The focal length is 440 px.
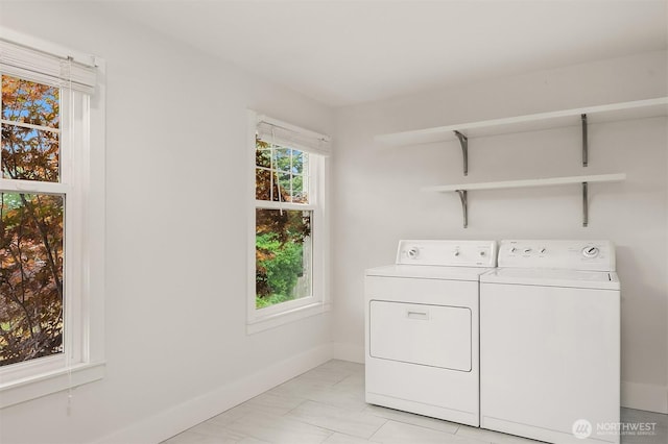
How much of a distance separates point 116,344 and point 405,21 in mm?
2153

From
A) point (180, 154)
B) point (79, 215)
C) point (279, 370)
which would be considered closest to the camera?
point (79, 215)

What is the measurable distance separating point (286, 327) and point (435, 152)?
68.6 inches

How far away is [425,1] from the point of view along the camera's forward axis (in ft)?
6.72

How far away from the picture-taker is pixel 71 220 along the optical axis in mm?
1957

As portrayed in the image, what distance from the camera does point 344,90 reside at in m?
3.34

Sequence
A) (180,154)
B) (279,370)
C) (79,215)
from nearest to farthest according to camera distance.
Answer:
(79,215) → (180,154) → (279,370)

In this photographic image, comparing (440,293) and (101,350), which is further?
(440,293)

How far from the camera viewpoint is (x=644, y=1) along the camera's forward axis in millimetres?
2057

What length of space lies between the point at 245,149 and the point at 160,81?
2.27 ft

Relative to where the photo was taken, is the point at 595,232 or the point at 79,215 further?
the point at 595,232

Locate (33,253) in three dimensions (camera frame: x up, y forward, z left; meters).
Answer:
(-0.14, 1.88, 1.29)

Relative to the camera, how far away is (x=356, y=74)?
3.02m

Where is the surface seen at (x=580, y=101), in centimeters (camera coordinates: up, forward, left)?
(79, 286, -161)

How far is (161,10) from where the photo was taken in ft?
6.96

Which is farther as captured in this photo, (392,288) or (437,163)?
(437,163)

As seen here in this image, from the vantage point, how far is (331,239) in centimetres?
379

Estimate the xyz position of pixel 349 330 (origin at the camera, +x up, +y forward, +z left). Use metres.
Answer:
(-0.93, 3.73, -0.13)

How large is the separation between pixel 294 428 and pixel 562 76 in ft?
9.11

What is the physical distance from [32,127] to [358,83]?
6.80 ft

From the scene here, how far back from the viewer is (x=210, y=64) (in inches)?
104

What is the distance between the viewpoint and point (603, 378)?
7.00 ft

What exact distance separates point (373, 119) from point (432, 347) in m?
1.95
